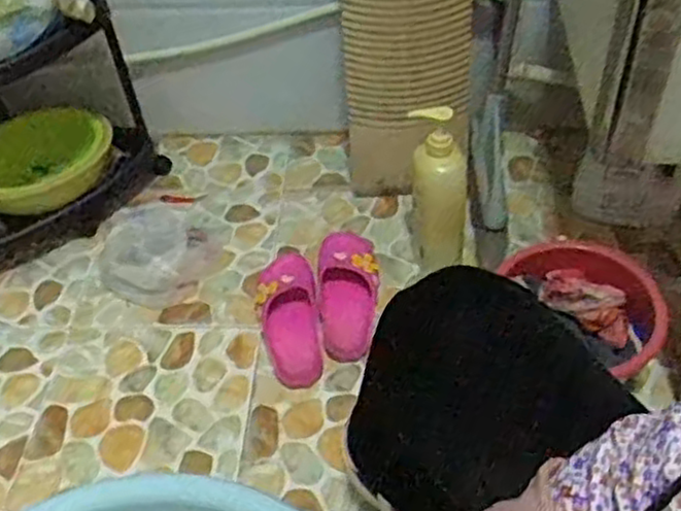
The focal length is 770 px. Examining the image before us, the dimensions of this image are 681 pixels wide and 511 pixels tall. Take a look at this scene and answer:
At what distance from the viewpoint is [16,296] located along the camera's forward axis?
4.030ft

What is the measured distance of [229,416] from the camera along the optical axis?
1.06m

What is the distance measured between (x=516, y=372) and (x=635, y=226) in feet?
1.77

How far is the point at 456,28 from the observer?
44.14 inches

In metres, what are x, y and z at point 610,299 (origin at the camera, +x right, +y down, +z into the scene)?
(0.310, 0.050, 0.870)

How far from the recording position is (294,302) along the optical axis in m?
1.12

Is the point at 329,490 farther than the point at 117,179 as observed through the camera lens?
No

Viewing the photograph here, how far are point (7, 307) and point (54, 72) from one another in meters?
0.38

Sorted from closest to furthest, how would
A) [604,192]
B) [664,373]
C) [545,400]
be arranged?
[545,400]
[664,373]
[604,192]

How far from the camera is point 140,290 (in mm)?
1199

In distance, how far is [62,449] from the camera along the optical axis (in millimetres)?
1064

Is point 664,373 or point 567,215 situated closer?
point 664,373

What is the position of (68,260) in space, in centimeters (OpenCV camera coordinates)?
(-44.8, 0.8, 128.1)

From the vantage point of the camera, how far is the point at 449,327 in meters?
0.64

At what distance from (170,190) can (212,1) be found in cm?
33.7

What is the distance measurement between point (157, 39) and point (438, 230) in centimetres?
56.9

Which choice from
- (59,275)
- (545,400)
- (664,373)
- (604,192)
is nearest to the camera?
(545,400)

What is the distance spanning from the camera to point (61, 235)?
4.290 feet

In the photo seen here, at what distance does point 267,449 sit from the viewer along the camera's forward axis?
3.355ft

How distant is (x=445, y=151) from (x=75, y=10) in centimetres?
53.0

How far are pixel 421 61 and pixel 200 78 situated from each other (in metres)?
0.38

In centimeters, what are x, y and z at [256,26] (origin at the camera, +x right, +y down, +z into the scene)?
(-13.3, -36.1, 121.2)

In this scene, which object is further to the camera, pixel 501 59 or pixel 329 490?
pixel 501 59
